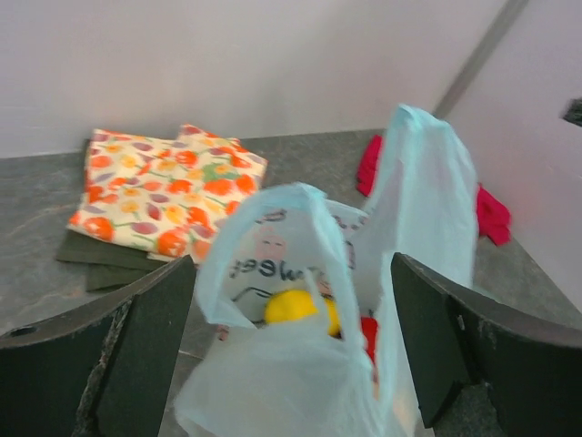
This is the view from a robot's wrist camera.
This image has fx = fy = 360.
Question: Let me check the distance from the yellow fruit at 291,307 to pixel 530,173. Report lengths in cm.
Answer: 65 centimeters

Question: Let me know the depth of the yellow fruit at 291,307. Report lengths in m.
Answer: 0.45 meters

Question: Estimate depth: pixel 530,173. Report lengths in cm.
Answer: 78 centimeters

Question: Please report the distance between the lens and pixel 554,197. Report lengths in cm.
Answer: 75 centimeters

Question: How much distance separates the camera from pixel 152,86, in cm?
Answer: 57 centimeters

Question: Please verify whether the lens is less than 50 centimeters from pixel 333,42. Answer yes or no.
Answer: no

